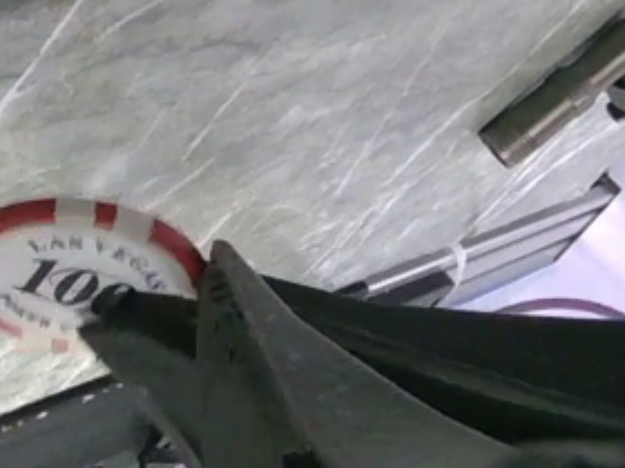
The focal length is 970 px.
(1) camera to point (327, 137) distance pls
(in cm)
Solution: Around 32.2 cm.
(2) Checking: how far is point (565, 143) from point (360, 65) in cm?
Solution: They're about 25.3 cm apart.
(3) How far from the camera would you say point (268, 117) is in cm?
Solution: 28.5 cm.
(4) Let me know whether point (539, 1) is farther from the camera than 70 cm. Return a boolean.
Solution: false
